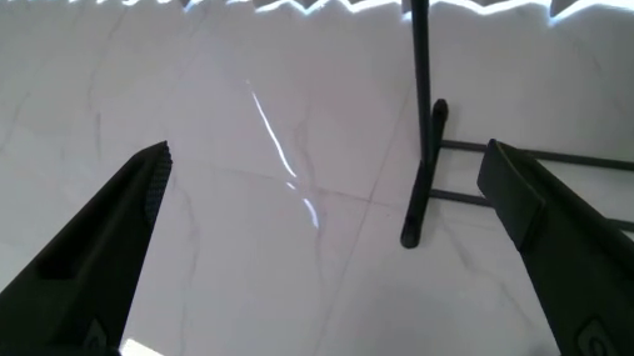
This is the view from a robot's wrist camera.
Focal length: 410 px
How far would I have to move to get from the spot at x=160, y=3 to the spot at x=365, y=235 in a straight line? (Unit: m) 1.320 meters.
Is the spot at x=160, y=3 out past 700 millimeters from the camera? Yes.
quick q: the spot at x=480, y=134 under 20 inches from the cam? No.
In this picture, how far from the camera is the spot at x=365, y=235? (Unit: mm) 913 millimeters.
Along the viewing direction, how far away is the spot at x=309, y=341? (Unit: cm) 82.1 centimeters.
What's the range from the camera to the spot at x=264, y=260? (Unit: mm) 931 millimeters.
